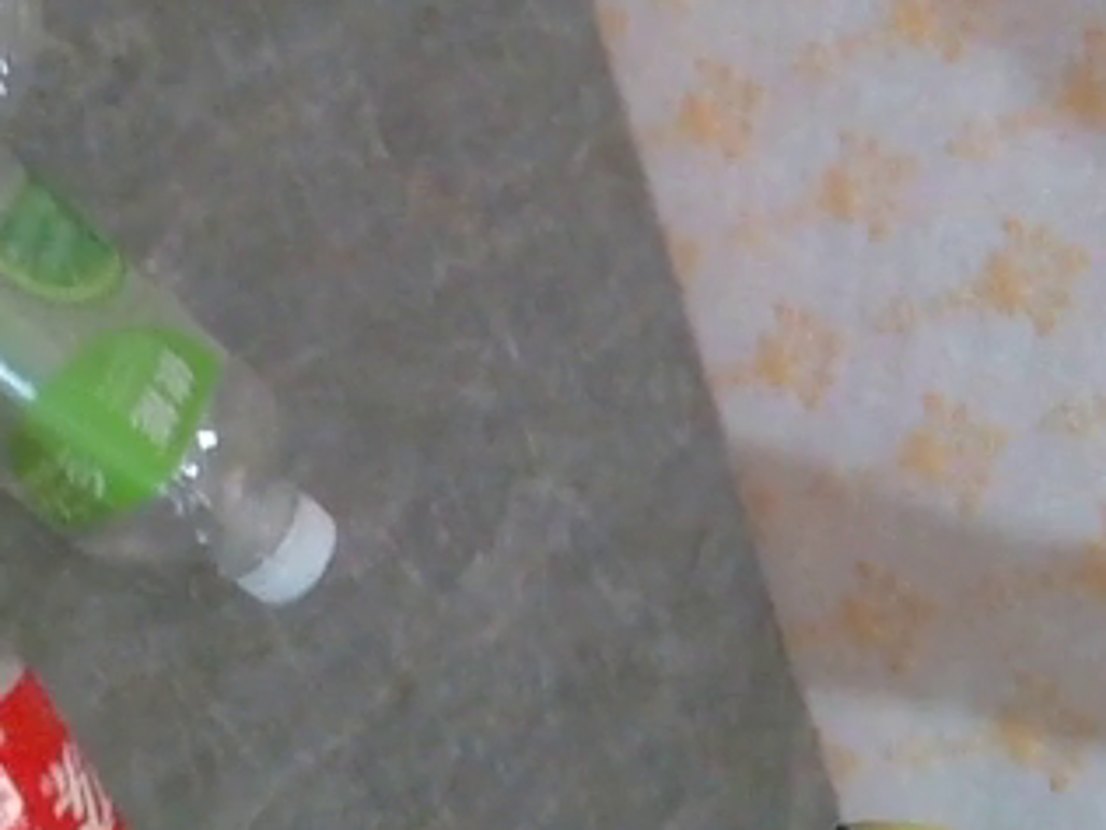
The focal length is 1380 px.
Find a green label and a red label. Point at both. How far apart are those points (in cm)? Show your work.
Green label: pixel (47, 246), depth ≈ 33.5 cm
Red label: pixel (1, 796), depth ≈ 27.9 cm
Gap in the image plane ≈ 11.8 cm
Depth gap = 33.5 − 27.9 = 5.6 cm
Distance = √(gap in the image plane² + depth gap²) = √(11.8² + 5.6²) = 13.1 cm
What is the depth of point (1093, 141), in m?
0.637
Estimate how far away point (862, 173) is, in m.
0.705
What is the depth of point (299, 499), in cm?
39.8
